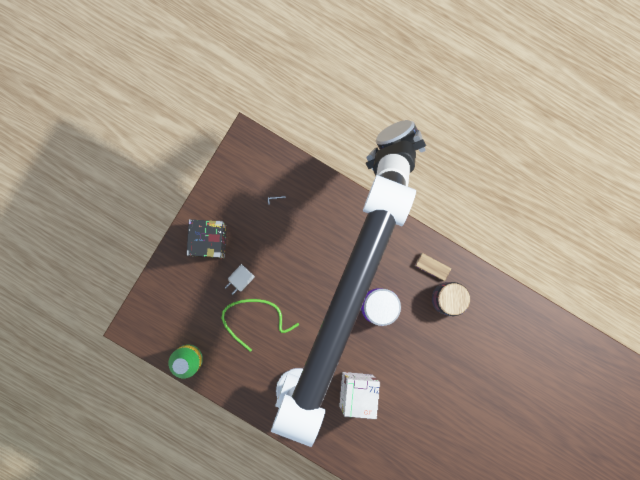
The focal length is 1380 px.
Query: How far does the box at (206, 239) sit from the can at (381, 307)? (in feet)
Result: 1.3 feet
Query: What's the depth to the surface at (458, 311)? (in feet)
Result: 9.1 feet
Query: Camera-to-box at (206, 239) range? (in feet)
Result: 8.7 feet
Query: Tell me whether the bottle at (185, 361) is closer to the camera than the surface at (598, 247). Write 1 for yes and 0 for no.
Result: 1
Query: What depth would a depth sensor at the camera report for the can at (381, 307)? (in feet)
Result: 9.1 feet
